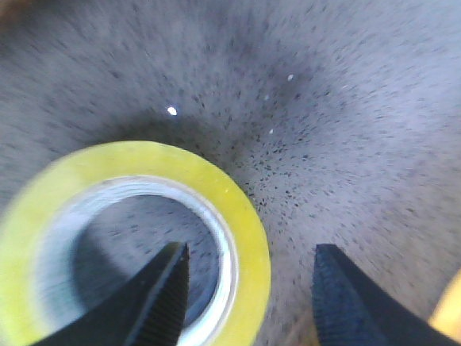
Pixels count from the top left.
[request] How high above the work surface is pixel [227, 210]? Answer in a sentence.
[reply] It's 40 mm up.
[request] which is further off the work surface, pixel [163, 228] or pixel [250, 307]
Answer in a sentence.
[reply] Pixel [250, 307] is higher.
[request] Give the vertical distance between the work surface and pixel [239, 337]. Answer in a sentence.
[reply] Its height is 38 mm.
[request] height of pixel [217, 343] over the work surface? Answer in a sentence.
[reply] It's 38 mm up.
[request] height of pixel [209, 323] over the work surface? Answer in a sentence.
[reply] It's 32 mm up.
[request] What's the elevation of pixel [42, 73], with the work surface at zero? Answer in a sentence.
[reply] It's 0 mm up.
